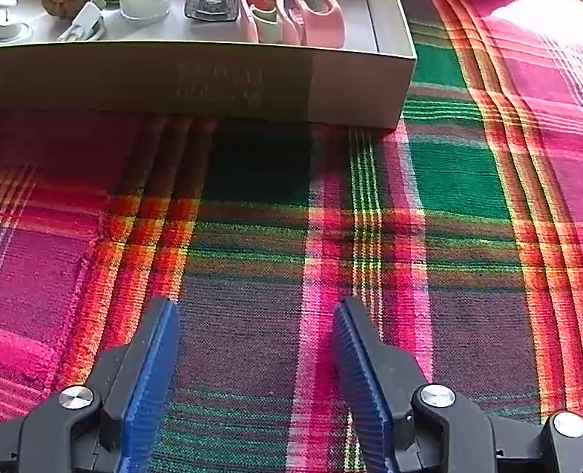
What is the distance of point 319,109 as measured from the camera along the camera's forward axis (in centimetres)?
16.9

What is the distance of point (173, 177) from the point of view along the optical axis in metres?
0.156

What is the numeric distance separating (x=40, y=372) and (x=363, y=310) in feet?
0.301

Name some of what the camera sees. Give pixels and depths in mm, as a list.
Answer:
- plaid-covered table (513, 217): 156 mm

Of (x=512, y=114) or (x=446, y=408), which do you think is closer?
(x=446, y=408)

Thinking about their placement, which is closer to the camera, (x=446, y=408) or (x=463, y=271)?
(x=446, y=408)

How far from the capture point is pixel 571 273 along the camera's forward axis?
144 millimetres

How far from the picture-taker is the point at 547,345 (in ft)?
0.422

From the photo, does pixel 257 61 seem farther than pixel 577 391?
Yes

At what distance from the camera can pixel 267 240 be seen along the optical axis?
144mm

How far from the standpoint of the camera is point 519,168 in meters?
0.170

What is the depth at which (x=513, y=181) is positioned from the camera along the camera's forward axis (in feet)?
0.544

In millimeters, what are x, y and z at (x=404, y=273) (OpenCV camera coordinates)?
(36, 12, 141)

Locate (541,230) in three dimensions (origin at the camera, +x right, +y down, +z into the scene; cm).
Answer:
(9.4, 0.0, 15.3)

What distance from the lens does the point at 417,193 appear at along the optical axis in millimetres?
159

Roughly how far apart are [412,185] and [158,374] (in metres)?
0.110

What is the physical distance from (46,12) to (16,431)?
9.48 inches

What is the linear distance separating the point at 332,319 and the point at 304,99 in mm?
82
